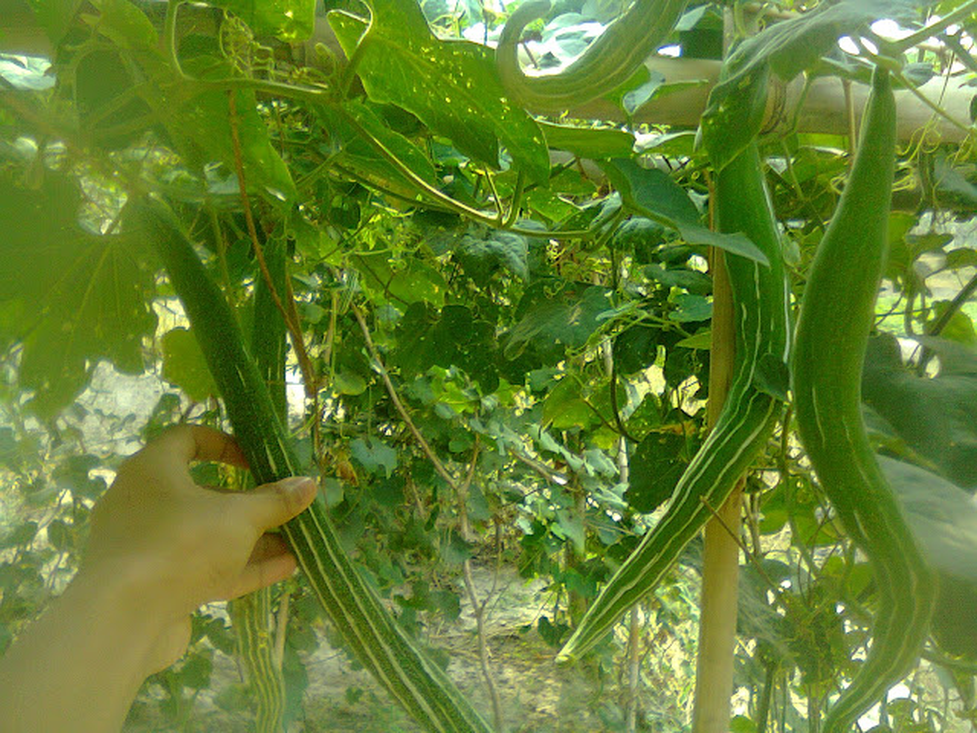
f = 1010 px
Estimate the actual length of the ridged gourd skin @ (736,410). 36.5 centimetres.
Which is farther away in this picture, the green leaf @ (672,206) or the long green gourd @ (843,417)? The green leaf.
